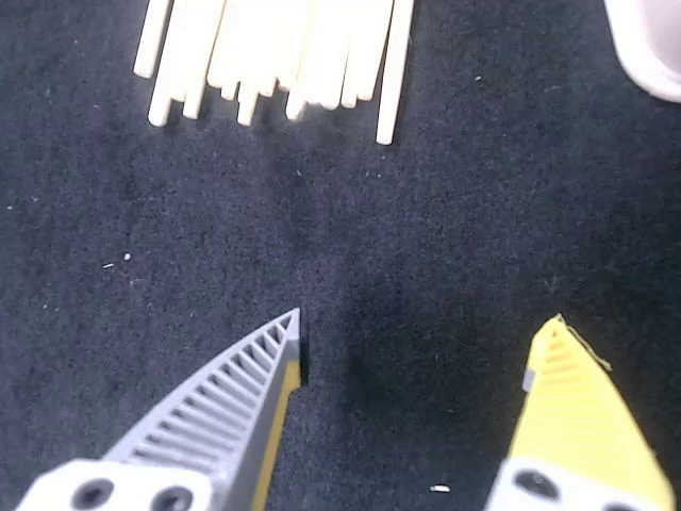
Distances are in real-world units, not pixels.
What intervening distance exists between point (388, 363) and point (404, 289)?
22 millimetres

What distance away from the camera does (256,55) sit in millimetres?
152

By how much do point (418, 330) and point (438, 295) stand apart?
0.011 meters

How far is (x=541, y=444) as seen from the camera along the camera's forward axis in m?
0.087

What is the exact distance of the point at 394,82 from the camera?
14.4cm

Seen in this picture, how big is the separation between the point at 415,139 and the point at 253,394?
8.7 centimetres

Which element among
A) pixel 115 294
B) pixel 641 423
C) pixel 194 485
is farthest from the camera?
pixel 115 294

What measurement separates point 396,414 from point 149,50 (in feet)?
0.459

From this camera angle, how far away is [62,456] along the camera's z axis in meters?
0.156

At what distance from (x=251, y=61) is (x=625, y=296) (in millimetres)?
127

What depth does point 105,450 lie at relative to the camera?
15.4cm

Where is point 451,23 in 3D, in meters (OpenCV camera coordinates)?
(0.037, -0.067, 0.145)

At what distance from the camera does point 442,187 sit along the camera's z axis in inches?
5.52

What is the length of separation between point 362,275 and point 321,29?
77mm

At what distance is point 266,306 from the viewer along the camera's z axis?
14.7 cm

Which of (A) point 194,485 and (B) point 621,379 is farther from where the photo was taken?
(B) point 621,379

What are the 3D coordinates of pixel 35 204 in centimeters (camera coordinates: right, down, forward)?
(-10.2, -1.5, 16.9)

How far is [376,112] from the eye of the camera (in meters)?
0.147

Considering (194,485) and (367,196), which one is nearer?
(194,485)

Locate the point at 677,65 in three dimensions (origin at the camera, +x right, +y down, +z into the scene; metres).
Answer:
(0.092, -0.048, 0.126)

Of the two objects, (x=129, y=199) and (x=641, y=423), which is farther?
(x=129, y=199)

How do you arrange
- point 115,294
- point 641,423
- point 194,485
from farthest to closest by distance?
point 115,294
point 641,423
point 194,485

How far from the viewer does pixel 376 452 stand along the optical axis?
0.136 meters
